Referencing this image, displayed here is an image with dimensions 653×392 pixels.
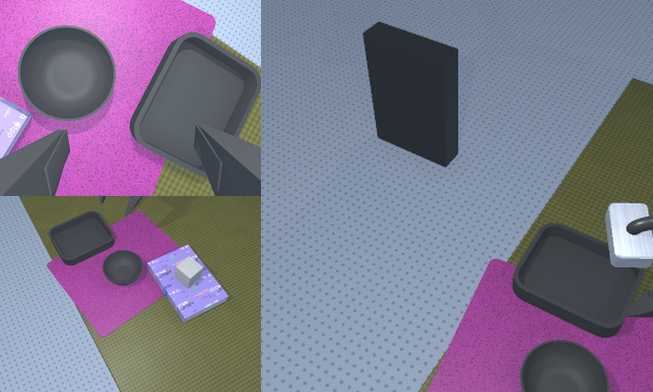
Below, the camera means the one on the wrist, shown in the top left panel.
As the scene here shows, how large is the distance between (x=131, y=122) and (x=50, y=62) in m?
0.147

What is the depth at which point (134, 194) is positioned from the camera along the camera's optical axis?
33.6cm

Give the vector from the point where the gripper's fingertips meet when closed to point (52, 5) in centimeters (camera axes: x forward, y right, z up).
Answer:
(18.6, -11.4, 15.5)

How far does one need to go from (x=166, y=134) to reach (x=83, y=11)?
225 millimetres

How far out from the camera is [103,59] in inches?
11.88

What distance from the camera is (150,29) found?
13.21 inches

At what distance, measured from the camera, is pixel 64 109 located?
295 mm

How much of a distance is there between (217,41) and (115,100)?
0.645 feet

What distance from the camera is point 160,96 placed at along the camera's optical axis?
1.108ft

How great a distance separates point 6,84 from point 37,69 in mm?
51

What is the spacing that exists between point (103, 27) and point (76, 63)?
0.224 ft

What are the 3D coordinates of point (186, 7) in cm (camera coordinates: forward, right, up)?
(34.7, 9.0, 14.5)

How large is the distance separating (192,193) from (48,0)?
1.230 feet

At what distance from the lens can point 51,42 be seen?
289 millimetres

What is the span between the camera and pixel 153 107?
13.23 inches

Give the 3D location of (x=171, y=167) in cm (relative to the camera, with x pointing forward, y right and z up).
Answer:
(35.0, 6.7, -11.3)

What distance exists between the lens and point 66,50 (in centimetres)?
30.5

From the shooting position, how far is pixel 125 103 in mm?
330

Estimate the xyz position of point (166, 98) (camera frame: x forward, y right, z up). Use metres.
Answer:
(0.340, 0.057, 0.000)
